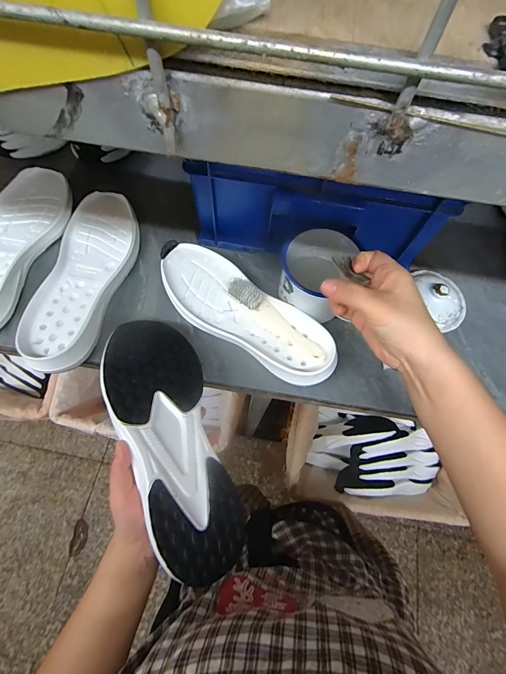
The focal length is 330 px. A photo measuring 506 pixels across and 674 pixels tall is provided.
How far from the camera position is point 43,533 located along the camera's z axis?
48.93 inches

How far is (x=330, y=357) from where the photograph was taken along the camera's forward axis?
430 mm

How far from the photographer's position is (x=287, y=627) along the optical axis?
0.768ft

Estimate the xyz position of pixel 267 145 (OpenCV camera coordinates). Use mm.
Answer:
(5, -63, 109)

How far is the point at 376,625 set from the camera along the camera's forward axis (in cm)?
25.2

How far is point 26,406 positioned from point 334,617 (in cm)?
92.0

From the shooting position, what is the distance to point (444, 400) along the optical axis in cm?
28.3

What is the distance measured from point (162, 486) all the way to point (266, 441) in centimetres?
108.0

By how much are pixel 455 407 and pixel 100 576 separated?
376mm

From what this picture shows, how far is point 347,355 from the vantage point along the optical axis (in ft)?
1.559

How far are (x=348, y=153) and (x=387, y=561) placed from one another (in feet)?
2.121

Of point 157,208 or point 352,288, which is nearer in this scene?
point 352,288

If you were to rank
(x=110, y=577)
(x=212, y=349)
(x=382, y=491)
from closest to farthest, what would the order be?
(x=110, y=577)
(x=212, y=349)
(x=382, y=491)

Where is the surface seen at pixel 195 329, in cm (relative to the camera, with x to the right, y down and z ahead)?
(-8.3, -1.1, 48.1)

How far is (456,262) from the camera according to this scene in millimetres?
553

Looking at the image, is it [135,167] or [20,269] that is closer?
[20,269]

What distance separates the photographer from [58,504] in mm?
1272

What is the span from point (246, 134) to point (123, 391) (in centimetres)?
30.6

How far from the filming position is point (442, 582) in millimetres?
1209

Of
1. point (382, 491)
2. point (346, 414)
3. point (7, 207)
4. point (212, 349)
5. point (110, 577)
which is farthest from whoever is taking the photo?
point (346, 414)

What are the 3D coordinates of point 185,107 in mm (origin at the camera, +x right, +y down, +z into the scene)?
(-21, -71, 102)

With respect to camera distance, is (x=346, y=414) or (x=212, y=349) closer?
(x=212, y=349)

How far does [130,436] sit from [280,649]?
21.1 centimetres
